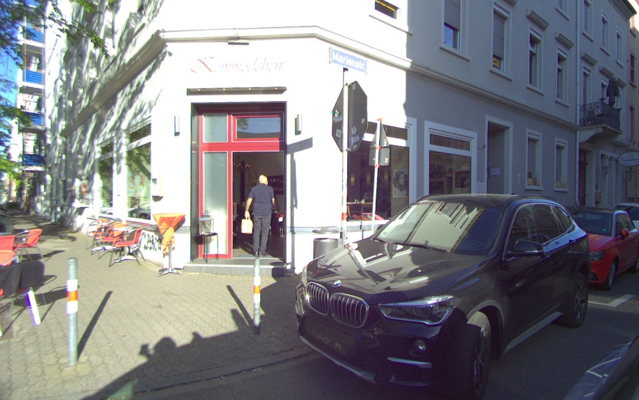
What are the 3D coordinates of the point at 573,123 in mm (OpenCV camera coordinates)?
(10769, -3097, 14587)

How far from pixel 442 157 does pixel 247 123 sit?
6.84m

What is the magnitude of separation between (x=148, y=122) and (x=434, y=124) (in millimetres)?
7001

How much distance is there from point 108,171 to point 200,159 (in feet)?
102

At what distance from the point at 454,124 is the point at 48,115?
1034 inches

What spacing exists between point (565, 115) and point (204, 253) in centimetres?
1512

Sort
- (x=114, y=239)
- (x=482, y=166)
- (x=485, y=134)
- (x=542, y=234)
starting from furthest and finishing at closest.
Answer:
1. (x=485, y=134)
2. (x=482, y=166)
3. (x=114, y=239)
4. (x=542, y=234)

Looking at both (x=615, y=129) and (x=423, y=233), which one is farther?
(x=615, y=129)

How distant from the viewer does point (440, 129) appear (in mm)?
9178

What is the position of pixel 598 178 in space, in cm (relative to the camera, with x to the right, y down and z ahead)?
(1355, -102, 1674)

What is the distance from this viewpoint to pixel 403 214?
4.46 m

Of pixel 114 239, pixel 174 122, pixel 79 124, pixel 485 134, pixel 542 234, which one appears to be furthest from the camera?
pixel 79 124

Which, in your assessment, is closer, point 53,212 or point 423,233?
point 423,233

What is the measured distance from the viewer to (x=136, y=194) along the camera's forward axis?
9699 mm

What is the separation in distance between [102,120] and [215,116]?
6.37 meters

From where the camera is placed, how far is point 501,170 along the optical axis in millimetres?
11935

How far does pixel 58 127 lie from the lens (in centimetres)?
1932

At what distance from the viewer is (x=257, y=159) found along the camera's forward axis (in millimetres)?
14672

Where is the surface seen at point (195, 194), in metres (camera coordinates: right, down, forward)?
(-2.57, -0.11, 7.17)

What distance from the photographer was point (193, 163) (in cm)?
698

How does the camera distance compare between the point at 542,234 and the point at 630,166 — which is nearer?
the point at 542,234

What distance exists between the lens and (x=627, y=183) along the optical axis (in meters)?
19.8

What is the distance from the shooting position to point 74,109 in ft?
50.3
